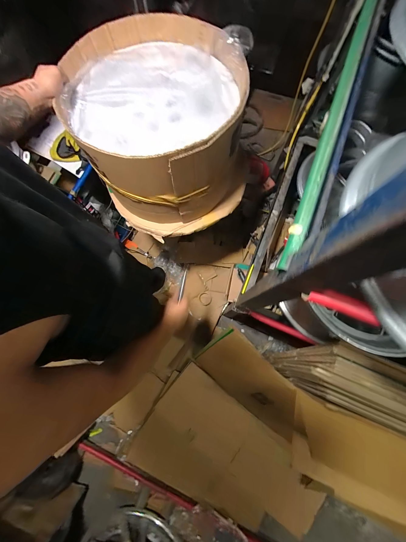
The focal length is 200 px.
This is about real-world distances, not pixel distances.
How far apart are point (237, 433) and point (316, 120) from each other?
167.7 centimetres

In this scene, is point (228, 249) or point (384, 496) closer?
point (384, 496)

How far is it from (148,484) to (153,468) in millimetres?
71

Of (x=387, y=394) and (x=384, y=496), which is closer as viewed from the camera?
(x=387, y=394)

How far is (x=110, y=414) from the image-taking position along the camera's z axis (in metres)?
1.31

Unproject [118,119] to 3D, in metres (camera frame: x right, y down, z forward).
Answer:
(-0.258, -0.465, 0.625)

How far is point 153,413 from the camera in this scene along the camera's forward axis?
1.25 meters

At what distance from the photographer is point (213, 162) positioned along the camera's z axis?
59.0 cm

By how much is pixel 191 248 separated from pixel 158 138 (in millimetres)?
936

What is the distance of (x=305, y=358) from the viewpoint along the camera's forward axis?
0.78 m

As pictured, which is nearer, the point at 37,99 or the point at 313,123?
the point at 37,99

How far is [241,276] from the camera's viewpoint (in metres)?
1.08

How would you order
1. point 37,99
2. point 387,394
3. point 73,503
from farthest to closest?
point 73,503 > point 387,394 > point 37,99

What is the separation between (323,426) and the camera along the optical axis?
2.949ft

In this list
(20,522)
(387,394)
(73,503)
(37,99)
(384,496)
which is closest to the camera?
(37,99)

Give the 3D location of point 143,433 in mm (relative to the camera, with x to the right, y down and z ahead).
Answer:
(-364, 999, 1255)

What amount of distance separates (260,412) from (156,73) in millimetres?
1566

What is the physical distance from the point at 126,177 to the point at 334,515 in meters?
2.40

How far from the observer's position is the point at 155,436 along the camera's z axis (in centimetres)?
125.3

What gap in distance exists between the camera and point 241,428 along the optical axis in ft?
3.66

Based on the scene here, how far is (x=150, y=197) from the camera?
599 mm

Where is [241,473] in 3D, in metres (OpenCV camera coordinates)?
(0.221, 1.174, 1.185)

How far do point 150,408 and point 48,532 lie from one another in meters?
0.62
